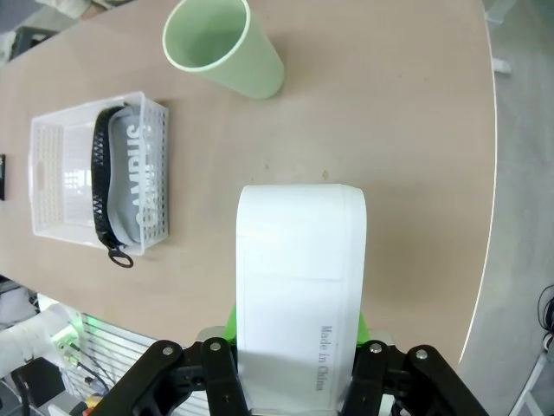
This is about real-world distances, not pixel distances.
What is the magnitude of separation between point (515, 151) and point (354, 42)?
3.567 ft

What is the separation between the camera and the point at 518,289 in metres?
1.046

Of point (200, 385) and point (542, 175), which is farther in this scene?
point (542, 175)

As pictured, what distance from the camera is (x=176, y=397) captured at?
9.4cm

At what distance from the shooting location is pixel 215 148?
369mm

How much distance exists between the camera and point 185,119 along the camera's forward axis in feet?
1.223

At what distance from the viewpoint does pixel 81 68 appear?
0.404 meters

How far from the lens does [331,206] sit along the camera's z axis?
0.339 ft

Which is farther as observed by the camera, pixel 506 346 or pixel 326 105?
pixel 506 346

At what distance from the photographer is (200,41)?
23.9cm

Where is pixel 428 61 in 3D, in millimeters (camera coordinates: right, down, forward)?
(173, -172, 290)

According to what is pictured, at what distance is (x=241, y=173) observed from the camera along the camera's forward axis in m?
0.367

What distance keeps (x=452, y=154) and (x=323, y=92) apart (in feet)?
0.522

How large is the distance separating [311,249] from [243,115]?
0.289 metres

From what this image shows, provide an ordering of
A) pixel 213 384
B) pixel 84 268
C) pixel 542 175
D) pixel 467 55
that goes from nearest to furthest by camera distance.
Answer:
pixel 213 384
pixel 467 55
pixel 84 268
pixel 542 175

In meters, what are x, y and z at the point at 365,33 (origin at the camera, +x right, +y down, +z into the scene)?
(0.107, -0.210, 0.308)

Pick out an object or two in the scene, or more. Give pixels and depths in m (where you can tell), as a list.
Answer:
- cup [223,47]
- small white box [298,285]: 0.102 m

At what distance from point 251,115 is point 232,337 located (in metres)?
0.292
